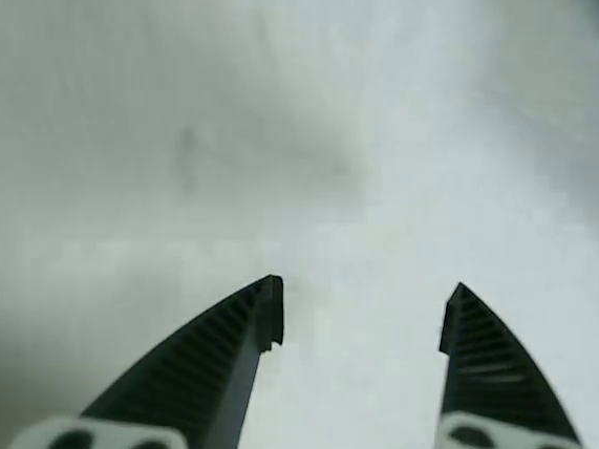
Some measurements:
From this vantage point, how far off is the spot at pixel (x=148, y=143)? About 15.7 cm from the camera.
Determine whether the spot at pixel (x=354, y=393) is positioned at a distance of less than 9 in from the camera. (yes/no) yes
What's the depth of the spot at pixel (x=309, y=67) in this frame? Roughly 15.8 cm from the viewpoint.
